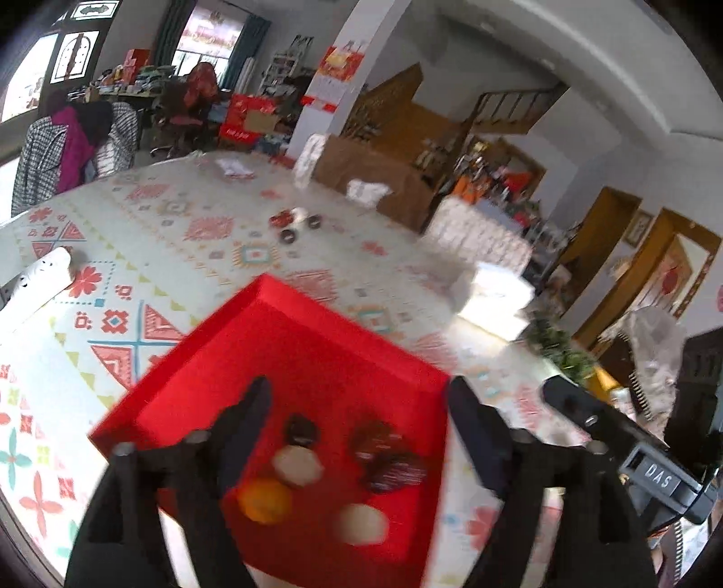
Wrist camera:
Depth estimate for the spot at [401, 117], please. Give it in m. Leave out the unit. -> 3.406
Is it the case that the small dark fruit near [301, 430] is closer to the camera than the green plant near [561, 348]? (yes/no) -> Yes.
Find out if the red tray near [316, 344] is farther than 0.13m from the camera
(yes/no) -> Yes.
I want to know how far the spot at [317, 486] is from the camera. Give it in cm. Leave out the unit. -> 17.0
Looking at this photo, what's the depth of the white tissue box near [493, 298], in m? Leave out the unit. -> 0.442
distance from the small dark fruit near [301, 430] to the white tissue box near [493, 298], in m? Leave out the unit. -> 0.389
